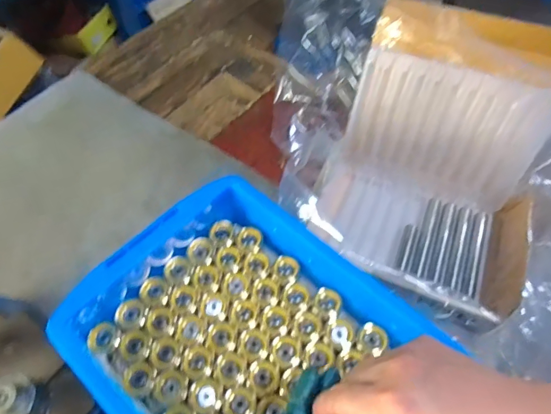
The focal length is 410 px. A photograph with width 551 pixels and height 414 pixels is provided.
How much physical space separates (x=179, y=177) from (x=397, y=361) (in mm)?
412

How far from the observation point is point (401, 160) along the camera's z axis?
55.4cm

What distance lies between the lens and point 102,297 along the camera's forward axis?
421 millimetres

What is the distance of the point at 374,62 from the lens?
0.498 meters

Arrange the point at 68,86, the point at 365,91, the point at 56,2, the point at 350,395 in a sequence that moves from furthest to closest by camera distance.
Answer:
the point at 56,2 > the point at 68,86 > the point at 365,91 > the point at 350,395

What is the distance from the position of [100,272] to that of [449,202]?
0.441m

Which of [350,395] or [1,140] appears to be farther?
[1,140]

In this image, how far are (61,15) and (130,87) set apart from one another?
840 millimetres

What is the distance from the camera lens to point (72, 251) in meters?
0.517

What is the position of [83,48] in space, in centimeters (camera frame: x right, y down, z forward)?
(-66.9, -54.9, 140.5)

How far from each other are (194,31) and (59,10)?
0.773 m

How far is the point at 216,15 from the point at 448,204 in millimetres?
581

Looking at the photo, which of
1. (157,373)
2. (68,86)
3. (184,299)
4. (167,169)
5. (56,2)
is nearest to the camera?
(157,373)

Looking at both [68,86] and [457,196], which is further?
[68,86]

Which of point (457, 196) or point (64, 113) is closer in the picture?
point (457, 196)

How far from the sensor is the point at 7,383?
1.169 ft

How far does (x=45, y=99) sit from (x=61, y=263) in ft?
1.146

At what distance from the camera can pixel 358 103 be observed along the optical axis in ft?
1.736

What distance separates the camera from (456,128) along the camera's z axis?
504mm

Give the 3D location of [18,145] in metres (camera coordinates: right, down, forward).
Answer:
(-0.391, -0.093, 0.610)

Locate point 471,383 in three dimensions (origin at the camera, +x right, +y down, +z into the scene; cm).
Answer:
(11.1, 10.1, 23.7)

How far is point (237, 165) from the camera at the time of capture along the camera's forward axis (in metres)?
0.602

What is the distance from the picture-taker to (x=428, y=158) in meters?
0.541
